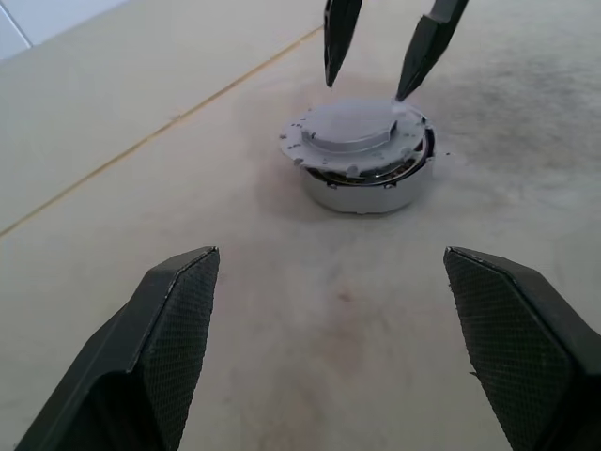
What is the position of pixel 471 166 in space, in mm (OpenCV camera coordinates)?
(117, -44, 252)

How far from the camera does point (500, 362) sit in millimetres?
75

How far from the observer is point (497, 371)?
0.077 metres

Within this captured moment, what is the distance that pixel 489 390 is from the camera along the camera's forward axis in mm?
80

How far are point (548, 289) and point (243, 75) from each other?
1.235 feet

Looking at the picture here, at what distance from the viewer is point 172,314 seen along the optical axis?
0.226 ft

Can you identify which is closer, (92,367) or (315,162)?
(92,367)

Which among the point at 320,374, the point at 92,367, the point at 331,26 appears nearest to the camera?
the point at 92,367

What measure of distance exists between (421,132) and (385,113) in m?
0.027

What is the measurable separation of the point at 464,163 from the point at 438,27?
0.090 metres

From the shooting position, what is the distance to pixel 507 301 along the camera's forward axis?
7.3 cm

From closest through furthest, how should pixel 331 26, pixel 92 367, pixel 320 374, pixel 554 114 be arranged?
pixel 92 367, pixel 320 374, pixel 331 26, pixel 554 114

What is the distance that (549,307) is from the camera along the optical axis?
0.067 metres

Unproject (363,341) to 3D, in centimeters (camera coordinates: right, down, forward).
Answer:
(3.1, 5.4, 18.0)

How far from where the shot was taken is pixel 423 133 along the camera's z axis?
0.761ft

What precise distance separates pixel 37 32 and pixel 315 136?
23.68 inches

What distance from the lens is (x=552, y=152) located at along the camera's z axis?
0.813 ft

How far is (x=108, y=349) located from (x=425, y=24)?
24.3 centimetres

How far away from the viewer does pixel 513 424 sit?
0.233 ft

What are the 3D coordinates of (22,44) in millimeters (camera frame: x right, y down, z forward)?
(-435, -293, 570)

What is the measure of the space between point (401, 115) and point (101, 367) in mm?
231

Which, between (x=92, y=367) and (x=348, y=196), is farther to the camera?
(x=348, y=196)
